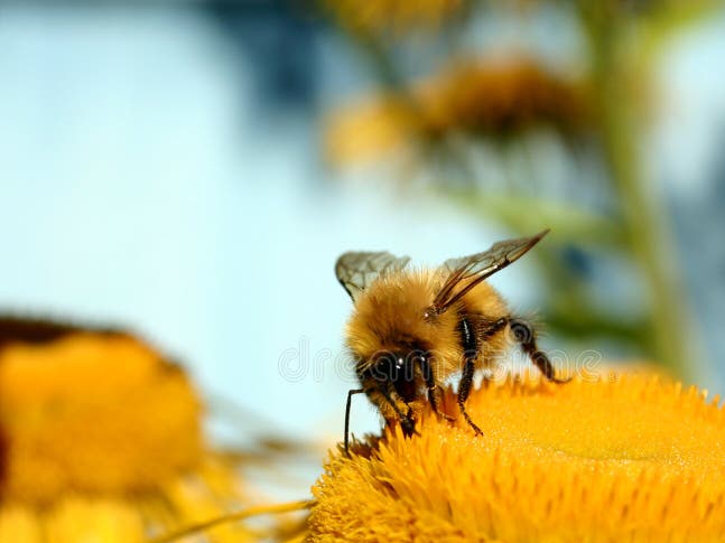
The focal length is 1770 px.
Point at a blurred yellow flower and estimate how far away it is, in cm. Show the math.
Position in the image: (461, 109)
Edges: (326, 133), (579, 89)
Span in pixels = √((579 - 326)² + (133 - 89)²) = 257 px
Real span ≈ 3.6 cm
Distance from the camera = focal length × real span / span in pixels = 1770 × 3.6 / 257 = 24.8 cm
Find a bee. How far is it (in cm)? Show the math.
Position in the image: (430, 329)
Edges: (354, 361), (547, 233)
Span in pixels = √((547 - 354)² + (361 - 233)²) = 232 px
Real span ≈ 1.6 cm
Distance from the camera = focal length × real span / span in pixels = 1770 × 1.6 / 232 = 12.2 cm
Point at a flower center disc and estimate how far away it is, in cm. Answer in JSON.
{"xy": [600, 523], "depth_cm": 10.0}
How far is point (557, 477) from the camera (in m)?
0.10
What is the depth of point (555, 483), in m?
0.10
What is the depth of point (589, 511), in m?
0.10
